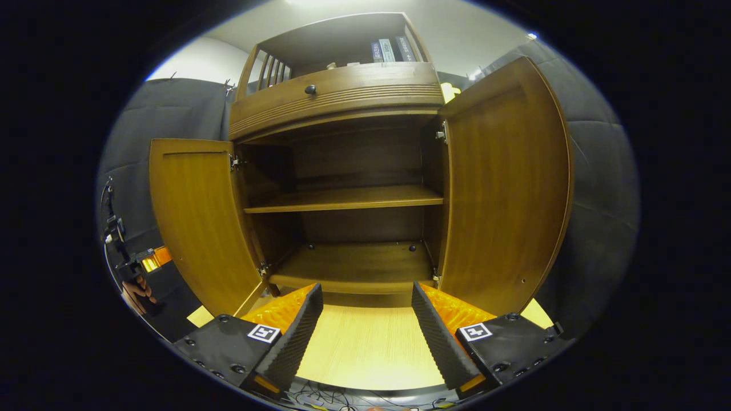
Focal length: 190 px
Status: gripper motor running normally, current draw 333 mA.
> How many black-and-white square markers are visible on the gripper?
There are two black-and-white square markers on the gripper.
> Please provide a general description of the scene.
A wooden cabinet stands with both of its doors open, revealing an interior that appears to be empty. A pale wooden surface lies in front of it, and dark fabric hangs on both sides. The black and orange jaws of a gripper extend into the view from below.
> Which is further off, the spot at 451,112 or the spot at 499,241?
spot at 451,112
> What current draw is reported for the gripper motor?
333 mA
> From where this photo was taken, how far away is the cabinet located at 342,97 (m)? Just the number.
0.317
